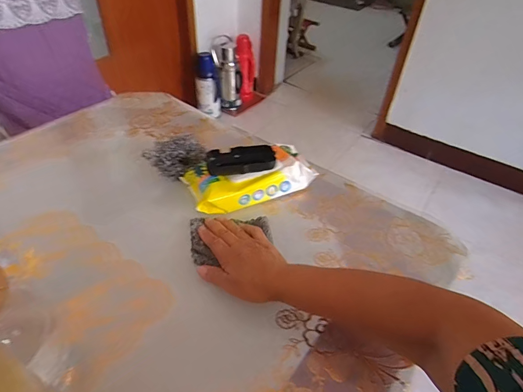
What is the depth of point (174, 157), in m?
0.580
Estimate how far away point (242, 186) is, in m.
0.573
